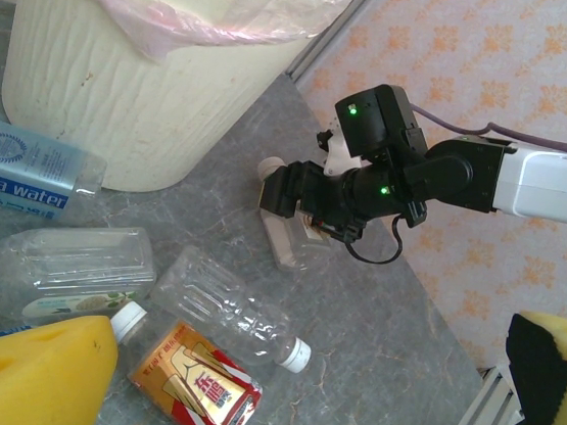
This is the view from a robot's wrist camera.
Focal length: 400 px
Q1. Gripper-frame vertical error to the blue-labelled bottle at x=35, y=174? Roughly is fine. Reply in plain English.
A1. Move the gripper 58mm down.

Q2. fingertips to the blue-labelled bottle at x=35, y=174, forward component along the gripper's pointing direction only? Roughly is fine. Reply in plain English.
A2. Around 218mm to go.

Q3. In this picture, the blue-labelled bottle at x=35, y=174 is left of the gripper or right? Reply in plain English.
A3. Left, that's it.

